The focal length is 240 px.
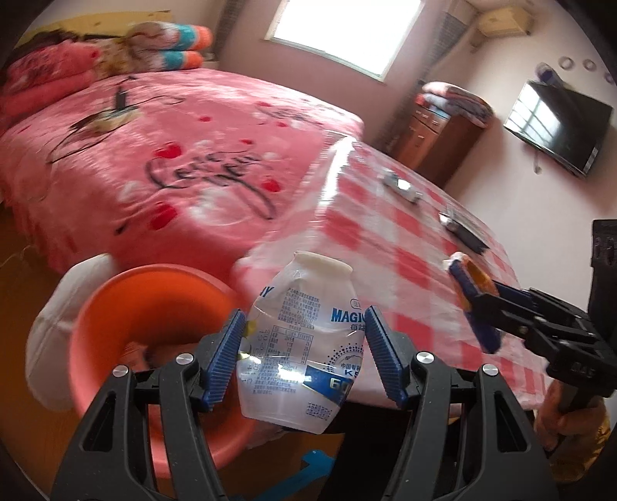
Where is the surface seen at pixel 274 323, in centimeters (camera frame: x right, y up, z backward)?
(-1.4, -3.4, -10.6)

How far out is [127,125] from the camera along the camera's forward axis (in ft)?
1.560

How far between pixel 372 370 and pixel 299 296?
118 mm

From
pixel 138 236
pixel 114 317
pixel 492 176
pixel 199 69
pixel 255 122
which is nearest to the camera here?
pixel 114 317

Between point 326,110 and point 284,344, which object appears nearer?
point 284,344

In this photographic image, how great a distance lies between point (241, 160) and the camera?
507mm

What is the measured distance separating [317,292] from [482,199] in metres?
1.517

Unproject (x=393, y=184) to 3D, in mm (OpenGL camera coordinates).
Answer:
(174, 131, -428)

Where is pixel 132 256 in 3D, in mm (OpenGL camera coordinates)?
(-263, -7, -292)

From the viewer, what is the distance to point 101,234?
0.944 ft

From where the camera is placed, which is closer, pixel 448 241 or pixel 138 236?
pixel 138 236

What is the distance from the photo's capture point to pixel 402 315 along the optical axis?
22.9cm

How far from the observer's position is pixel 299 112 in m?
0.957

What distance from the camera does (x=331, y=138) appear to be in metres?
0.554

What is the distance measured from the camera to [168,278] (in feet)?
0.787

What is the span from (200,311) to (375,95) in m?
2.751

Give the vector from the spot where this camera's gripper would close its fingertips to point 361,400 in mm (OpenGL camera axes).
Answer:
(46, -85, -29)

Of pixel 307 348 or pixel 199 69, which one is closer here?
pixel 307 348

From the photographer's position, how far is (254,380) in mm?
88

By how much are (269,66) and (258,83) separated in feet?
3.988

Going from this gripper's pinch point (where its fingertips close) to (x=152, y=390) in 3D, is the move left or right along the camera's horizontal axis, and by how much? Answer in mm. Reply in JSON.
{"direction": "left", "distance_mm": 52}

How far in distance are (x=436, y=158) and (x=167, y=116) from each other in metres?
1.711

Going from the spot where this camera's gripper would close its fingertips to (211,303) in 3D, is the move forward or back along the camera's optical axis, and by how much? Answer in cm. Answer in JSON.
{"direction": "forward", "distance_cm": 13.4}

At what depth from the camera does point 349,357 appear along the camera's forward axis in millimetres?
102

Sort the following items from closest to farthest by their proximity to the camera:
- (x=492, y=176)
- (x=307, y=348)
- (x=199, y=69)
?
(x=307, y=348) < (x=492, y=176) < (x=199, y=69)

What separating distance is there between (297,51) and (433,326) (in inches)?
113.77

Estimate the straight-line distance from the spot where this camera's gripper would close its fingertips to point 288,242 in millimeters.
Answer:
144
